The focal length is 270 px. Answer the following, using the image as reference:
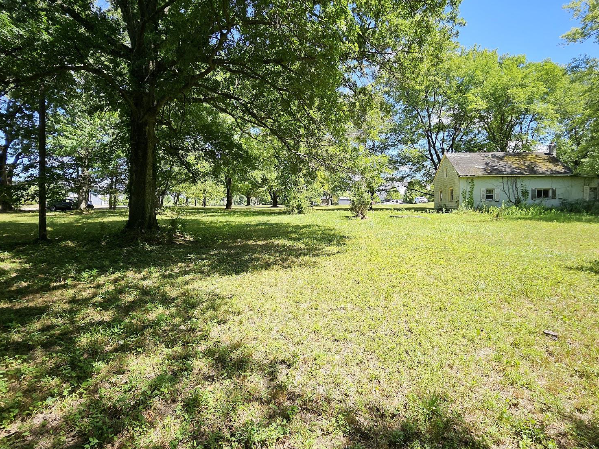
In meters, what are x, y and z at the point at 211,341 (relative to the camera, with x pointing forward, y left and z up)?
(3.58, 1.12, -1.52)

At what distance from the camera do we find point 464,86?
28707mm

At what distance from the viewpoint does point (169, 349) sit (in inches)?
132

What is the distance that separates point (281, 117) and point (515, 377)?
9.66m

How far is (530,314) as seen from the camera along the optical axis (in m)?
4.04

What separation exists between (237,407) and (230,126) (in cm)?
1190

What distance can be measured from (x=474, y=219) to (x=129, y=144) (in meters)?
19.3

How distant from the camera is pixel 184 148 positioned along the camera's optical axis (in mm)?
11178

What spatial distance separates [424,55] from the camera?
8.35 m

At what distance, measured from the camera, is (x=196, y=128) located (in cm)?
1108

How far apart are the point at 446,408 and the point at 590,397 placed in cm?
146

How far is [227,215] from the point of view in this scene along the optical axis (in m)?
22.6

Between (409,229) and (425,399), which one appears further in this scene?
(409,229)

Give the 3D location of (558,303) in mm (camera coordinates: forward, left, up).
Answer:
(4379, -4416, -1343)

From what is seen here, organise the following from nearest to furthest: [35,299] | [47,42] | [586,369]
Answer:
[586,369] → [35,299] → [47,42]

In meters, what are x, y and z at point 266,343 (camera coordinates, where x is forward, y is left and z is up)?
(3.53, 0.41, -1.54)

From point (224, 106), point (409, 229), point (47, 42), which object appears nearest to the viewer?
point (47, 42)

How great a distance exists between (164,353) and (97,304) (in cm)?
222

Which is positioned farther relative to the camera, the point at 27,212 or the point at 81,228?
the point at 27,212

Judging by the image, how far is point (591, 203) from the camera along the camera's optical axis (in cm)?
2162

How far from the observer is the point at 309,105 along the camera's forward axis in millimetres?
7918

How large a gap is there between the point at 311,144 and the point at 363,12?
163 inches

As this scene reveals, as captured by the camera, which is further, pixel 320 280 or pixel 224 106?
pixel 224 106
